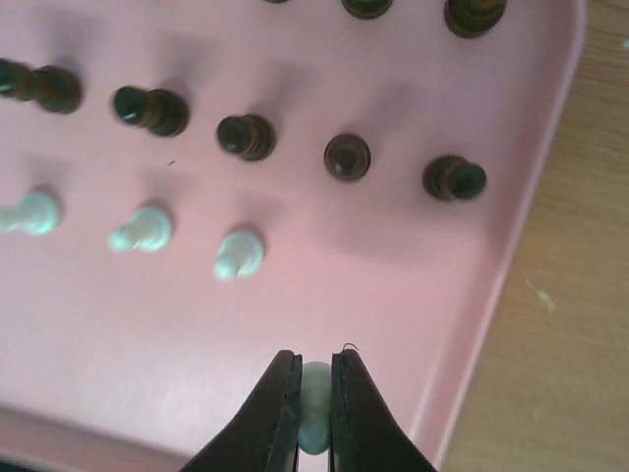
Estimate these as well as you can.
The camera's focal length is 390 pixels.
What's the camera depth reading for the pink tray @ <394, 295>, in cm?
13.9 cm
Quick one: depth of the spot at <298, 333>, in cm?
14.5 cm
Judge whether the spot at <58, 304> lies more than 30 cm away from the camera. Write 1 for yes and 0 for no.
0
Let me know the depth of the spot at <561, 83>. Measure in cm.
11.0 cm
Ranking the spot at <109, 132> and the spot at <544, 103> by distance from the camera, which comes out farther?
the spot at <109, 132>
What is the depth value of the spot at <288, 207>, in cm?
13.6 cm
